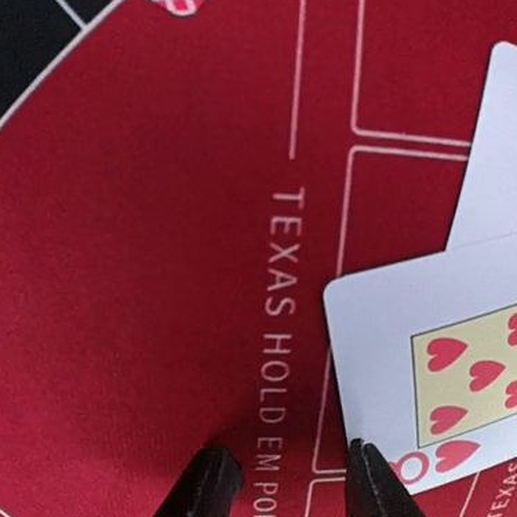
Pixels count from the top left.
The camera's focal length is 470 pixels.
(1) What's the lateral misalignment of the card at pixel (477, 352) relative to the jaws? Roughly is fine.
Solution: Right 0.04m.
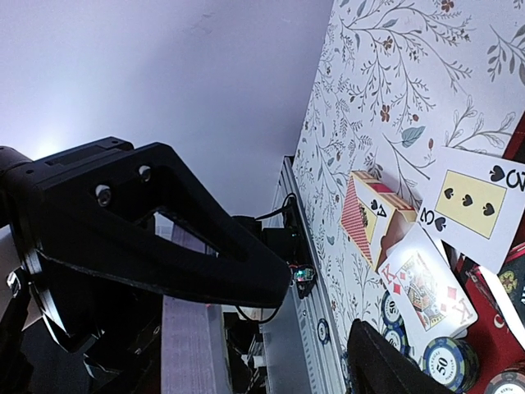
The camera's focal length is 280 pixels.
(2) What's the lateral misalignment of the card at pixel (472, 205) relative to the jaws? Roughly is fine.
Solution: Right 0.13m.
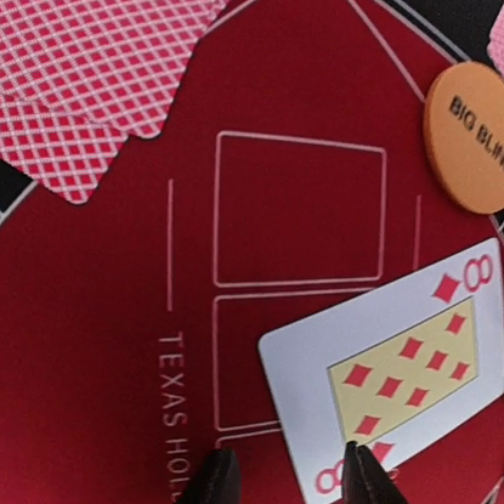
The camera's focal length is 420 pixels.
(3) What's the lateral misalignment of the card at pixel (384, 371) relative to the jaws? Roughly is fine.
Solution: Right 0.03m.
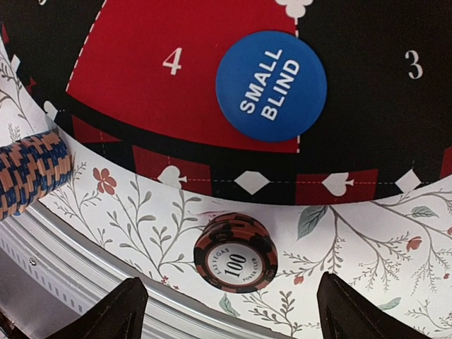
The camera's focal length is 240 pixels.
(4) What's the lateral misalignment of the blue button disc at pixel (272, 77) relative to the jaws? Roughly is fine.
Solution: Right 0.02m.
